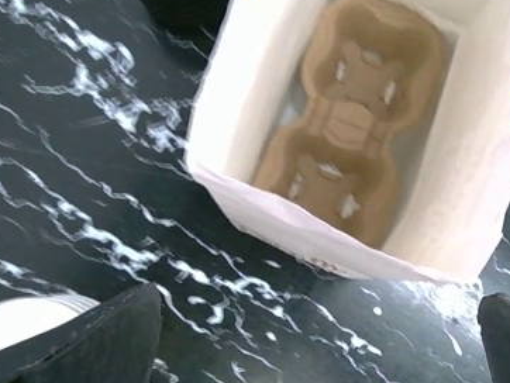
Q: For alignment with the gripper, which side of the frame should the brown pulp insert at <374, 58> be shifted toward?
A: left
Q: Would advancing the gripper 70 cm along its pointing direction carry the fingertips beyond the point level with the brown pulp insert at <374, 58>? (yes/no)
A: Yes
